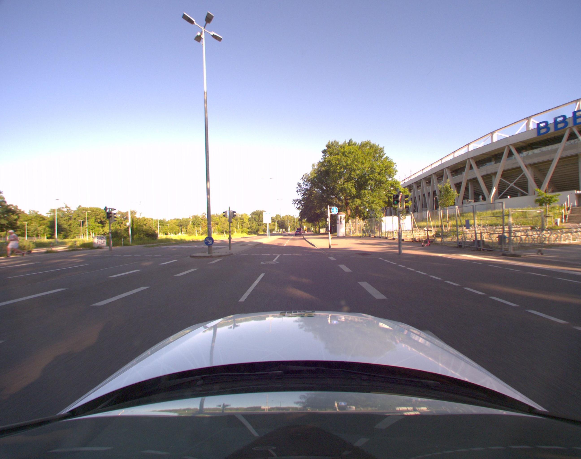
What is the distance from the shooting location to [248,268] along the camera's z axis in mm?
8859

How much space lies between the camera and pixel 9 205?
21938 millimetres

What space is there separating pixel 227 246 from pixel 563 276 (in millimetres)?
21358

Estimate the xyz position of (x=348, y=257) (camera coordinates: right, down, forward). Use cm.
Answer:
(281, 150, 1135)

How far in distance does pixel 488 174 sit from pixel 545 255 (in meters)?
79.6

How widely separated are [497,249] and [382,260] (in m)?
8.55

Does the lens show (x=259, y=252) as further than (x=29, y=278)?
Yes

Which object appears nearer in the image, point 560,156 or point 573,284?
point 573,284

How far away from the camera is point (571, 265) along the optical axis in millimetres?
7663

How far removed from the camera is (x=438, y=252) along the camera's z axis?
11.7 m

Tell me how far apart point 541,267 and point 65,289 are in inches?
577

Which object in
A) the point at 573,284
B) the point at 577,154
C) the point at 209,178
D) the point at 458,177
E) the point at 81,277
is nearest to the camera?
the point at 573,284

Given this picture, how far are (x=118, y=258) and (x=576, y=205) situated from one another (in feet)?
259

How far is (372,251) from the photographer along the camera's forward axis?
44.3 ft

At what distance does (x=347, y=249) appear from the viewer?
1576 cm

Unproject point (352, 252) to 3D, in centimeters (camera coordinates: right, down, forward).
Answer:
(362, 150, 1354)

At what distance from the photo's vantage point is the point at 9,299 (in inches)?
202

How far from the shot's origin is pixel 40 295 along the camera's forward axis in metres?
5.51

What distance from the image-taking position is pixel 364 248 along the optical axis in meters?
15.4

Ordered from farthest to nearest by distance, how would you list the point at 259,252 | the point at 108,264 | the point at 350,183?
1. the point at 350,183
2. the point at 259,252
3. the point at 108,264

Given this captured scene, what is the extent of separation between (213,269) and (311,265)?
3.94 metres

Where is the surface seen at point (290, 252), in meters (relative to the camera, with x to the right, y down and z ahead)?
(-0.29, 1.69, 15.13)

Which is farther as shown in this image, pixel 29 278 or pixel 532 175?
pixel 532 175
